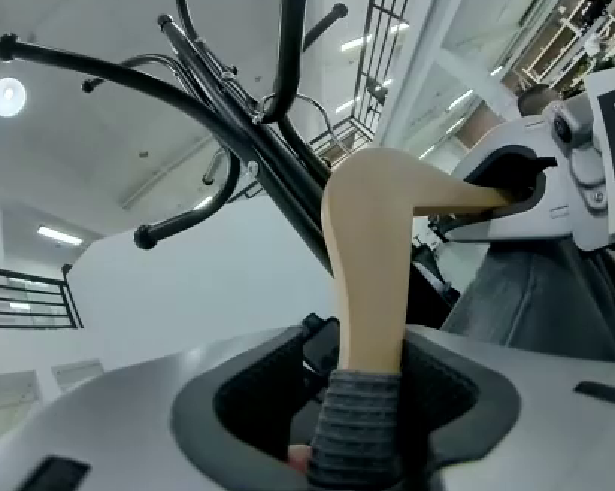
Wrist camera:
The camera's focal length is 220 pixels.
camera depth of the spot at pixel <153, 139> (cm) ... 409.5
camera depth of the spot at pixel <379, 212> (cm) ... 10.8
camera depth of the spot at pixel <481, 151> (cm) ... 14.3
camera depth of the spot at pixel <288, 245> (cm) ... 236.3
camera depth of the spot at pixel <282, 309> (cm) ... 211.6
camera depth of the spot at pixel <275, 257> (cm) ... 231.4
